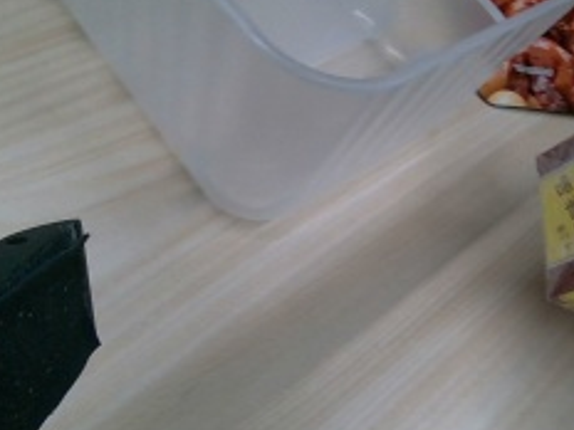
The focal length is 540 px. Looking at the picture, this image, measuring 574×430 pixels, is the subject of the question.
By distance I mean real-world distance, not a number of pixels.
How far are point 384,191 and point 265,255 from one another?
0.063 m

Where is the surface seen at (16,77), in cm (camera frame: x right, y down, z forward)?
(-10.0, -5.1, 20.5)

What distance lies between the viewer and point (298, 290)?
0.641 ft

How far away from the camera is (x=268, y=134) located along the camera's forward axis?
14.4 cm

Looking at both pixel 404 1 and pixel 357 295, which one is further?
pixel 404 1

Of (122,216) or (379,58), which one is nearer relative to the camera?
(122,216)

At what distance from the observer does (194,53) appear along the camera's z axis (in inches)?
5.75

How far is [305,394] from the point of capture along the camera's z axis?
0.178 meters

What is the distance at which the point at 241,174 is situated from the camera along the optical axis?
0.550 ft

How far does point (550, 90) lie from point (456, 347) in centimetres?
16.3

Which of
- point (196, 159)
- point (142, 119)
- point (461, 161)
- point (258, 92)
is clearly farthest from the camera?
point (461, 161)

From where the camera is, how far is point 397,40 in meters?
0.263

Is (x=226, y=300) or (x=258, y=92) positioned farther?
(x=226, y=300)

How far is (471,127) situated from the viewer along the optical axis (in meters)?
0.261

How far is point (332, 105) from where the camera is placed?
126 millimetres

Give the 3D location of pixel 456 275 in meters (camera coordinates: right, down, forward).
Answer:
(0.070, 0.025, 0.218)

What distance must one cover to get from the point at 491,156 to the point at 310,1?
115 millimetres

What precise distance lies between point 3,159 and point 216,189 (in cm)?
7.4

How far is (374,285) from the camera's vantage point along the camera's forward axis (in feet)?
0.671

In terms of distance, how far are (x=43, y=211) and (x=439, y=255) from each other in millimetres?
151

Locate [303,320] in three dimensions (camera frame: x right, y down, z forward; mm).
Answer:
(6, 38, 190)

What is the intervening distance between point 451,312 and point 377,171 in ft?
0.220

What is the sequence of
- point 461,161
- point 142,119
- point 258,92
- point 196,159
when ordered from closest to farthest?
point 258,92 → point 196,159 → point 142,119 → point 461,161
